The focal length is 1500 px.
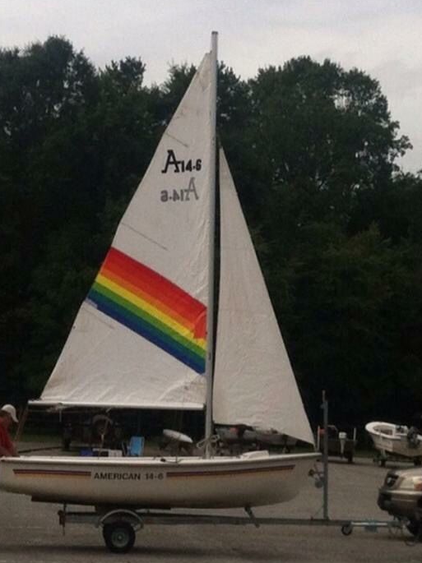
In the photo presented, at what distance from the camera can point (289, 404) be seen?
19.8m

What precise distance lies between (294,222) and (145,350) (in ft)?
174

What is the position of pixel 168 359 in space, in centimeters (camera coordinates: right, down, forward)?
(-58, 105, 2025)

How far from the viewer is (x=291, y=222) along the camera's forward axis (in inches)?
2857

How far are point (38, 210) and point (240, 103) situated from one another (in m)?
11.2

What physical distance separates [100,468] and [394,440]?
29255 mm

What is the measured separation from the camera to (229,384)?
1999 cm

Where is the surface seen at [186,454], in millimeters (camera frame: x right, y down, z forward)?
(-415, 2903, 25330)

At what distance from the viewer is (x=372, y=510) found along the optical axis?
27349 millimetres

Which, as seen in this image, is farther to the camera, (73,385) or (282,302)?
(282,302)

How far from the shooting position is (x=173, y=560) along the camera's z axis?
1825 cm

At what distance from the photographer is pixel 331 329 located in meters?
67.6

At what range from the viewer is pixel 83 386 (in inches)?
801

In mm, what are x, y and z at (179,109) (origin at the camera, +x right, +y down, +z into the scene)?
(-434, -2384, 20775)

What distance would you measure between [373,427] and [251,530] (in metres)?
26.0

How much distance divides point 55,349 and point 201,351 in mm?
41276

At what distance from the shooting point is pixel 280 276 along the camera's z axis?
63.1m

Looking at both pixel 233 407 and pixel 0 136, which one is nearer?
pixel 233 407

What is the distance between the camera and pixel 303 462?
19.3m

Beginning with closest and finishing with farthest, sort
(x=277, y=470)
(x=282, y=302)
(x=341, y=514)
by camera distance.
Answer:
(x=277, y=470) → (x=341, y=514) → (x=282, y=302)

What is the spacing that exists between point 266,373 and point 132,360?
1.84 metres

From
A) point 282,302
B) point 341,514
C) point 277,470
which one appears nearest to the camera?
point 277,470

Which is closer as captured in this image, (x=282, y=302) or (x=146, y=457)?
(x=146, y=457)
